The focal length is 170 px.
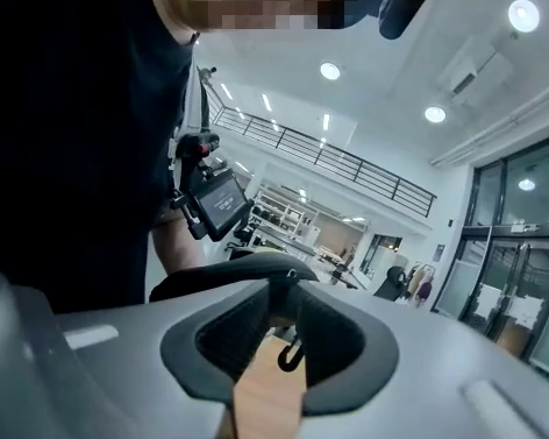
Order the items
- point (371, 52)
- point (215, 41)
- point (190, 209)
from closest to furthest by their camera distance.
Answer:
1. point (190, 209)
2. point (371, 52)
3. point (215, 41)

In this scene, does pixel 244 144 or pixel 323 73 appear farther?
pixel 244 144

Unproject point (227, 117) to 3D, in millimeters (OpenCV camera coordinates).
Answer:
(-1574, -3290, 5102)

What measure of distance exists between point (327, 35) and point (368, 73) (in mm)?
1140

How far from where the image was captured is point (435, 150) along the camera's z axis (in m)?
3.362

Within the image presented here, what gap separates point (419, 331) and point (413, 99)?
4.593m

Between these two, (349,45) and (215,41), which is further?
(215,41)

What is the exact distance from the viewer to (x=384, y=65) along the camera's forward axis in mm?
2291

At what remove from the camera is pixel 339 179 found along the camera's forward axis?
421.1cm

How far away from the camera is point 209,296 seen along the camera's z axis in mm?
82

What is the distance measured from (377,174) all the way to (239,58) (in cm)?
460.6

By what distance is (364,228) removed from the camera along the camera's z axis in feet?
16.458

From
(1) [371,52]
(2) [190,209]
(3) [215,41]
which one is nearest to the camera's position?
(2) [190,209]

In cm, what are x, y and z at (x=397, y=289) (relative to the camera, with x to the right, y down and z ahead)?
(100.7, 60.9, 126.5)

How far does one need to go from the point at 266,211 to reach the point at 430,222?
4.343 metres

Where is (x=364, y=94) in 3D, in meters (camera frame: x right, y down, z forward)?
(2.032, -2.768, 3.114)

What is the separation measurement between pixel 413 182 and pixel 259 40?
16.555 feet

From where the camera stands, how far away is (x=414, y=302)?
2.915 m

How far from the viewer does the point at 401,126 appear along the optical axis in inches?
131.34

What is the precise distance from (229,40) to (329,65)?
2465mm

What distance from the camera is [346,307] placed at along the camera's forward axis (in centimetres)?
7.2

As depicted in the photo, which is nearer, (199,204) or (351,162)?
(199,204)

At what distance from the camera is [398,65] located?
214.9 cm
